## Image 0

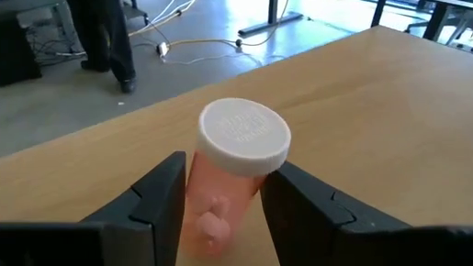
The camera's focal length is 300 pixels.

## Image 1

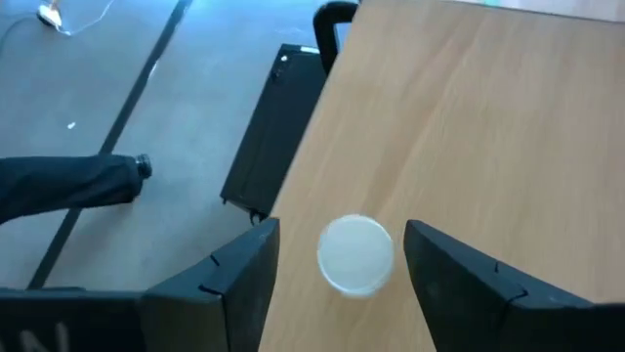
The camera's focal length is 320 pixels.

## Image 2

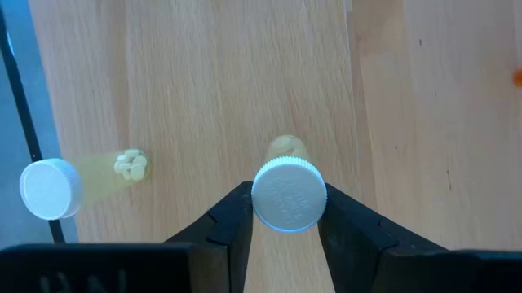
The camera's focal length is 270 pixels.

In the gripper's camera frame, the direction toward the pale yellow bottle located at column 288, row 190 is up.
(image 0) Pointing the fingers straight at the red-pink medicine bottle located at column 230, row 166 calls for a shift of 1 mm right and 13 mm up.
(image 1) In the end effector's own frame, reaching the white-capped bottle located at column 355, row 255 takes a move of 4 mm right, 6 mm down and 5 mm back.
